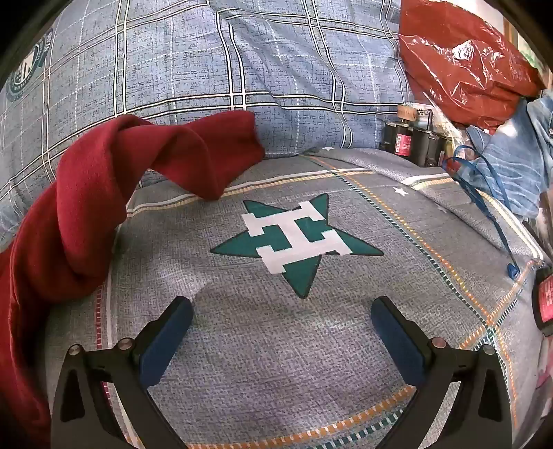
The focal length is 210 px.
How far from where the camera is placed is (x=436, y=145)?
0.755ft

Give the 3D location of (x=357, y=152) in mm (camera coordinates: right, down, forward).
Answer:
(106, -110, 263)

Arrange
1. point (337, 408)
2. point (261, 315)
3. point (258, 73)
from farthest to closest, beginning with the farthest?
point (258, 73) → point (261, 315) → point (337, 408)

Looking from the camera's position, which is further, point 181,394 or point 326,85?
point 326,85

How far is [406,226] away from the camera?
0.157 m

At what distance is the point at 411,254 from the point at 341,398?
11.1 centimetres

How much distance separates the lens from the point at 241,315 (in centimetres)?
10.9

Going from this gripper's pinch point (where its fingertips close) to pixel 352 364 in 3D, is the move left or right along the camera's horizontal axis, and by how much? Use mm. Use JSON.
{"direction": "right", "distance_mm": 35}

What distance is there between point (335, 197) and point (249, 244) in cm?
9.1

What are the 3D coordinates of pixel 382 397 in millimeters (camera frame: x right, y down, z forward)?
(51, 83, 73)

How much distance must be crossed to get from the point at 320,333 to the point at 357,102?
0.307m

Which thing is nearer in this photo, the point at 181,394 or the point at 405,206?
the point at 181,394

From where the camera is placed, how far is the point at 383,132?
0.300 meters

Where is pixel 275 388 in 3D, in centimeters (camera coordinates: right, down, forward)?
(-0.2, 7.5, 8.2)

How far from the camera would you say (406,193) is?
19.0cm

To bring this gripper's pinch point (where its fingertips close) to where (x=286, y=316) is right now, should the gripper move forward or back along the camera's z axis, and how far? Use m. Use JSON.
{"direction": "back", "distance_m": 0.021}

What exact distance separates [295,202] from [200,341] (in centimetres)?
13.0

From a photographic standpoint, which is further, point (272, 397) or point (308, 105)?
point (308, 105)

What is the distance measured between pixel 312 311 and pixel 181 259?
3.72 inches

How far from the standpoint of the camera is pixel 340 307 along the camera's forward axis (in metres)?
0.111

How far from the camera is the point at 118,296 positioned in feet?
0.375

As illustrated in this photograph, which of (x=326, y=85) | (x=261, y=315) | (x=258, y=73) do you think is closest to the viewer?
(x=261, y=315)

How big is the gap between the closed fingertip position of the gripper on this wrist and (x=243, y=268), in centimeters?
2.8

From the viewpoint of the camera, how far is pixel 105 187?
0.087 meters

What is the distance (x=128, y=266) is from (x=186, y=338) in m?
0.082

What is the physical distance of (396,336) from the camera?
0.076 metres

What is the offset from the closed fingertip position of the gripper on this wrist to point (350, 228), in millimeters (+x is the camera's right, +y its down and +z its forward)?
(52, -39, 25)
